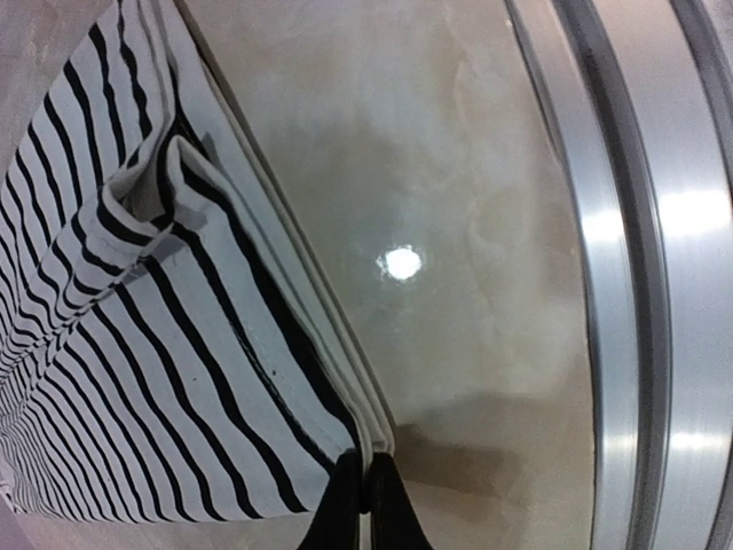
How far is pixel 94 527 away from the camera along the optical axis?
18.8cm

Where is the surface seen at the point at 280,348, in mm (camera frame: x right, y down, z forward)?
(-21, 20, 97)

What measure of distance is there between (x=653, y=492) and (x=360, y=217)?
0.340 feet

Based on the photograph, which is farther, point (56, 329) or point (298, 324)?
point (56, 329)

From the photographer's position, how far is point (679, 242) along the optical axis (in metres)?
0.063

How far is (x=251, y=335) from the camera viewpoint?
0.100 meters

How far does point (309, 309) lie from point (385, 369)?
0.075 ft

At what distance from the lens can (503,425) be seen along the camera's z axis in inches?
3.23

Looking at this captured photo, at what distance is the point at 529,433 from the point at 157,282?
111 mm

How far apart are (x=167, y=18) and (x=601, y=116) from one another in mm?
124

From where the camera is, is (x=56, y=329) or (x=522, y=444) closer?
(x=522, y=444)

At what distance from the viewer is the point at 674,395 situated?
0.218 feet

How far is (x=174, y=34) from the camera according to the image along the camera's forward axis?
95 mm

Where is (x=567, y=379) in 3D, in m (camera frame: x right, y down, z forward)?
(0.045, 0.024, 0.076)

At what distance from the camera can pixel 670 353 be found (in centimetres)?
6.6

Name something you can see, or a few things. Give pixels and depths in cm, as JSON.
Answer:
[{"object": "metal rail", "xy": [641, 288], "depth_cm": 6.7}]

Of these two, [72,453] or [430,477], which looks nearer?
[430,477]

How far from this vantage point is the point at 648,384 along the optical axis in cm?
6.9
